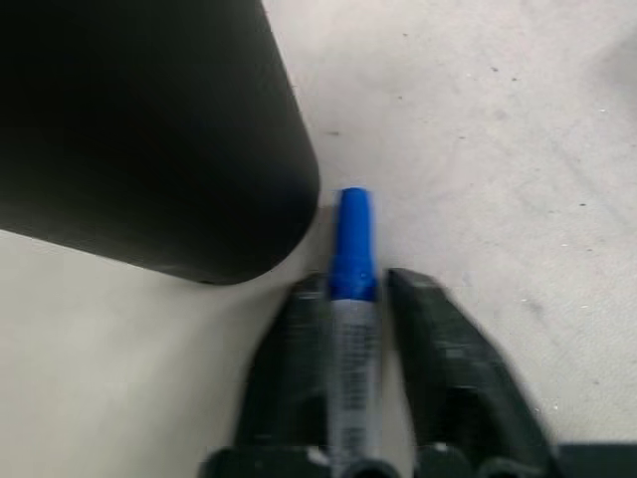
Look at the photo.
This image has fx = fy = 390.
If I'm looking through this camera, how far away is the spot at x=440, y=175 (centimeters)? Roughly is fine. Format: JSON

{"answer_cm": 12}

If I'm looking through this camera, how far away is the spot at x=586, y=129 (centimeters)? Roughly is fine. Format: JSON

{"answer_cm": 12}

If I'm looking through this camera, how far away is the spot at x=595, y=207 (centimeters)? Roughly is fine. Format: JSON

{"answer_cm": 11}

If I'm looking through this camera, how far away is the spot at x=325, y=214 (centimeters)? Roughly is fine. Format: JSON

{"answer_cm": 12}

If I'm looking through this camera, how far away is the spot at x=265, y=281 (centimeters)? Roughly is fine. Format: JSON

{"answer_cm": 12}

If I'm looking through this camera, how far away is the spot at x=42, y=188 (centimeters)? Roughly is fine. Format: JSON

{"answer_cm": 6}

